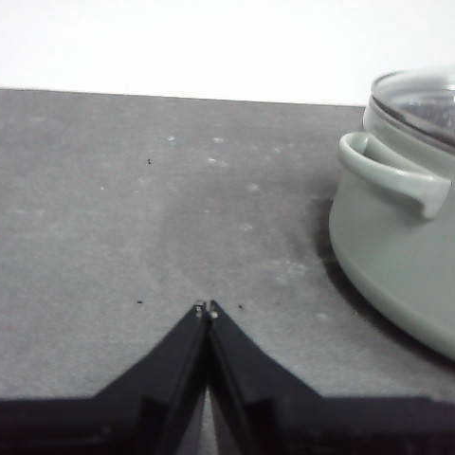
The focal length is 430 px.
Operator: from the fingertips, is the steamer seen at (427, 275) under 80 mm away
Return a boolean.
Robot: False
